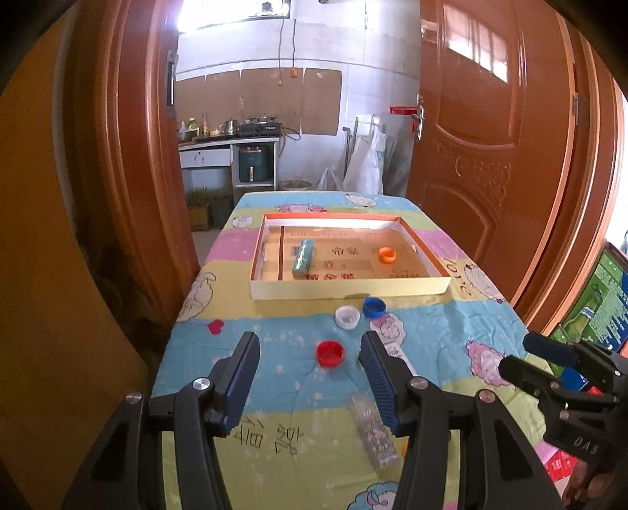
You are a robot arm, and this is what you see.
From where this photo was taken, how far away is the glossy varnished orange-brown wooden door seen at (x=491, y=157)? 55.2 cm
Which is closer: the orange cap seen at (x=387, y=255), the shallow box seen at (x=349, y=291)? The shallow box
Looking at this photo, would you say the teal tube seen at (x=302, y=257) is nearer to the camera than pixel (x=197, y=383)? Reply YES or NO. NO
Which one is more in the foreground, the worktop seen at (x=463, y=326) or pixel (x=516, y=237)? The worktop seen at (x=463, y=326)
Find the distance between the white cap seen at (x=347, y=316) and the camera. 29.8 cm
Looking at this photo, what's the depth of the smooth red plastic cap seen at (x=330, y=353)? 25.3 cm
